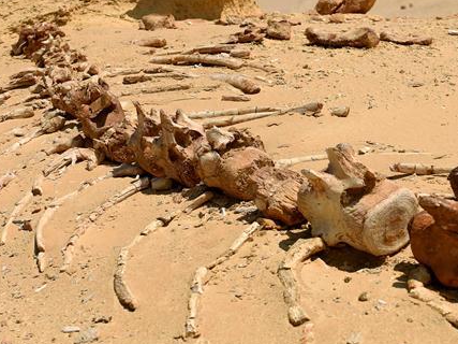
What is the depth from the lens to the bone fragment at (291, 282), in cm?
333.4
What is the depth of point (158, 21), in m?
7.406
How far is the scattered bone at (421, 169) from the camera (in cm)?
406.2
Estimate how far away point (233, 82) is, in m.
5.660
